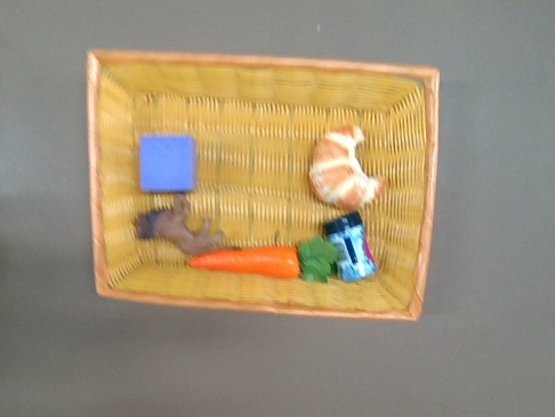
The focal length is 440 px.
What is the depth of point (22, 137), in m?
0.580
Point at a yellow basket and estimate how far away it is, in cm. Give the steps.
Position in the image: (255, 112)
Edges: (90, 176), (434, 193)
Size in pixels = √((434 - 90)² + (193 - 176)²) = 344 px
Physical size ≈ 40.0 cm
Distance = focal length × physical size / size in pixels = 440 × 40.0 / 344 = 51.2 cm
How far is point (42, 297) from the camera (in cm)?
60.9
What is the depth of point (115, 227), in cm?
55.3
